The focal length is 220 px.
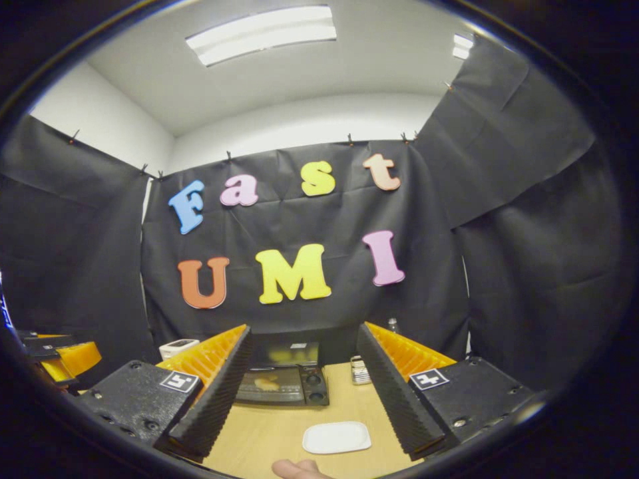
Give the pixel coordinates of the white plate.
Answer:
(337, 437)

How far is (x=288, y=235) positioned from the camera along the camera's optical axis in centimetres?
114.1

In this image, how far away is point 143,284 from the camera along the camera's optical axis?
948 mm

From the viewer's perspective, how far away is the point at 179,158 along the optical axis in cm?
201.7

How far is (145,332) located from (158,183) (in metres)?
1.212

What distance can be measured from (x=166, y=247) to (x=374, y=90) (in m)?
3.060

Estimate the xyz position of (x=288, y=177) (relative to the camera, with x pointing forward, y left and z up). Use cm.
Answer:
(127.4, 18.7, 43.6)

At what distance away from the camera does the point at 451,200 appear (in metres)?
1.025

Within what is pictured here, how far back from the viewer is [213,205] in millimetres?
1198

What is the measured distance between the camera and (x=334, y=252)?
3.621ft

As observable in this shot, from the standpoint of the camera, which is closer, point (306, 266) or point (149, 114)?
point (306, 266)

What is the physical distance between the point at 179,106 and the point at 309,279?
277.6 cm

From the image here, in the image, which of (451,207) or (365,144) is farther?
(365,144)

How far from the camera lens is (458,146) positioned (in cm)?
87.0

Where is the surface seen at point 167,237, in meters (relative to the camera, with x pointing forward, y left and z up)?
(1.099, 0.953, 0.022)

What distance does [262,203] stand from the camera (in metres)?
1.202

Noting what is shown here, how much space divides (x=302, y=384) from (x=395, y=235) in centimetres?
90.4
